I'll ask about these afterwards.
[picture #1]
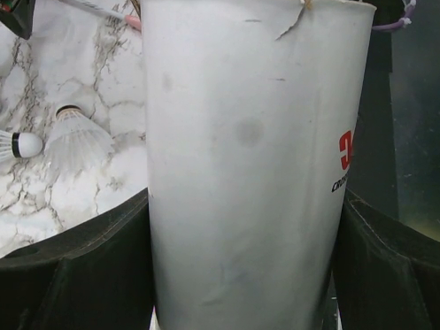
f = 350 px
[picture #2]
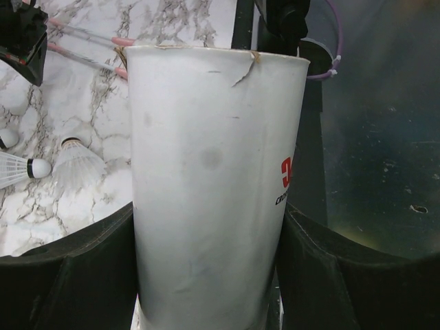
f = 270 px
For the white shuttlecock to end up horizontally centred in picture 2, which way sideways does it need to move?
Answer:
Right.
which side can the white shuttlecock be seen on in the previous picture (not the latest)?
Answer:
Left.
